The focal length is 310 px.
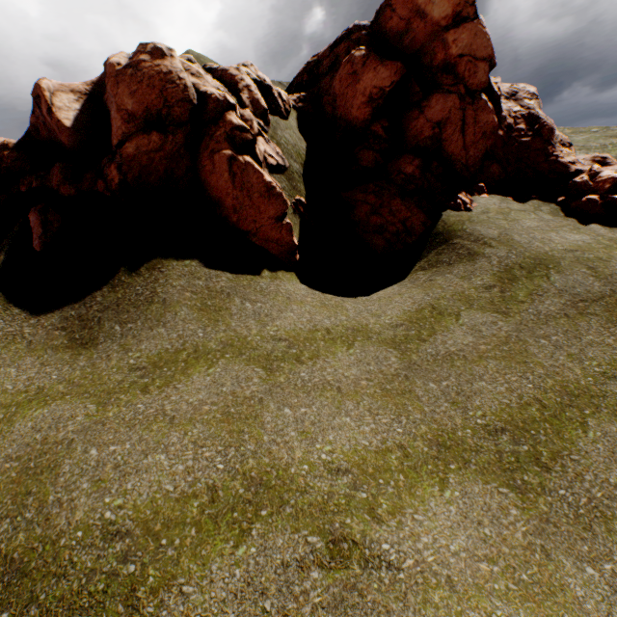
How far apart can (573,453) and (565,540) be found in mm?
1488

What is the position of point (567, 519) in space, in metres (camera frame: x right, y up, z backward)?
(3.84, -3.13, -4.58)

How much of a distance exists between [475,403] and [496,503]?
182 centimetres

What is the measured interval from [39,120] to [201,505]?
503 inches

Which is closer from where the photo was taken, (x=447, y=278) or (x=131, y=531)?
(x=131, y=531)

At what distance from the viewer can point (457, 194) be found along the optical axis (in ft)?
40.0

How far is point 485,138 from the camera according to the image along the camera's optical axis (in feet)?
42.5

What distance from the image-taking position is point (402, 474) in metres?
4.91

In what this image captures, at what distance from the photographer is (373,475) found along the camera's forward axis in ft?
15.8

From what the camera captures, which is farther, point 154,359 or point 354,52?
point 354,52

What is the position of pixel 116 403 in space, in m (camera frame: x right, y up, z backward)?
(-3.50, -1.73, -5.61)

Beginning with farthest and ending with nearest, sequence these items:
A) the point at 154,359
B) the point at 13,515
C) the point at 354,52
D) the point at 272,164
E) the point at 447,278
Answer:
the point at 354,52
the point at 272,164
the point at 447,278
the point at 154,359
the point at 13,515

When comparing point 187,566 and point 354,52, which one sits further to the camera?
point 354,52

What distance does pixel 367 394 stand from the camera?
20.2 ft

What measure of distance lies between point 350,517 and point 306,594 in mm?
969

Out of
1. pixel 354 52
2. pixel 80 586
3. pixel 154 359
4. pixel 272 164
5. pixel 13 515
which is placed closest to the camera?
pixel 80 586

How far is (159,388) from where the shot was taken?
5.94 meters

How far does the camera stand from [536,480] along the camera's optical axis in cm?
498

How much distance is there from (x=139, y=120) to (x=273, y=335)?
22.3 feet

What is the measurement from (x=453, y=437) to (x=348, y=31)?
651 inches

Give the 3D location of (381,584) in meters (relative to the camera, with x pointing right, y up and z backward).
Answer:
(0.87, -3.30, -3.68)

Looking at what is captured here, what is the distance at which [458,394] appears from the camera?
20.5ft

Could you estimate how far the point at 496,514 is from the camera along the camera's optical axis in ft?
15.0
